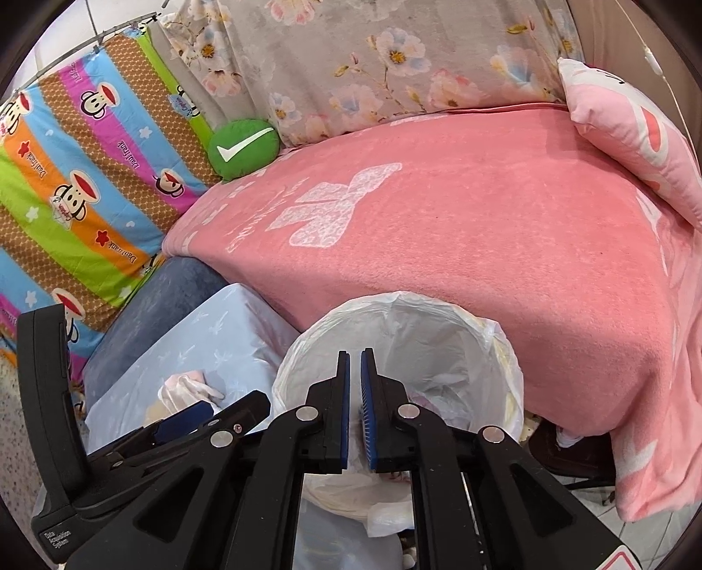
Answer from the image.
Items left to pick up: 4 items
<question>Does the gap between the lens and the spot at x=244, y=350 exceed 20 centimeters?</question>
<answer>Yes.</answer>
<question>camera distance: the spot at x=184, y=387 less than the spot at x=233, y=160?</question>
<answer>Yes.</answer>
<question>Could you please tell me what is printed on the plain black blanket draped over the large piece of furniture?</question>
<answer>The blanket is actually pink rather than plain black, and it has a pale bow-like design on it.</answer>
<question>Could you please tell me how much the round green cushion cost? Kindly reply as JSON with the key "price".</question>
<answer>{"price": "cannot tell from the photo"}</answer>
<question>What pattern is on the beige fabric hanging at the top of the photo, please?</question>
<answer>A floral pattern</answer>
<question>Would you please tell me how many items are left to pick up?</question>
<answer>There are 4 items left to pick up.</answer>
